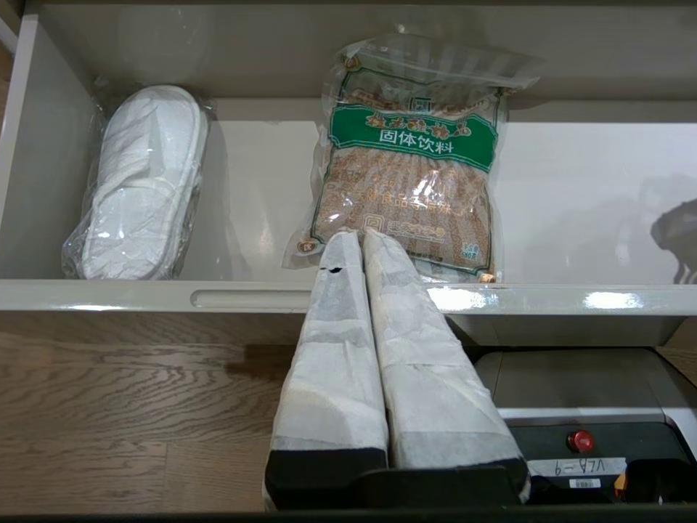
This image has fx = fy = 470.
Operator: Which one is less deep in the scene, the spot at x=78, y=319 or the spot at x=99, y=62? Answer in JSON.
Robot: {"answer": "spot at x=78, y=319"}
Operator: From where this photo was taken, how far away is the spot at x=99, y=249, in inches? Answer in JSON.
Robot: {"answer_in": 16.6}
Operator: How far is the spot at x=617, y=83 from where the picture was taken, in inches? Answer in JSON.
Robot: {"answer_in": 22.8}
Operator: Camera distance of the spot at x=266, y=221, in inches? Answer in JSON.
Robot: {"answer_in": 21.7}
Operator: I want to know how far the spot at x=435, y=63 is from the camera. Measure in inches. Answer in JSON.
Robot: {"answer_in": 20.3}
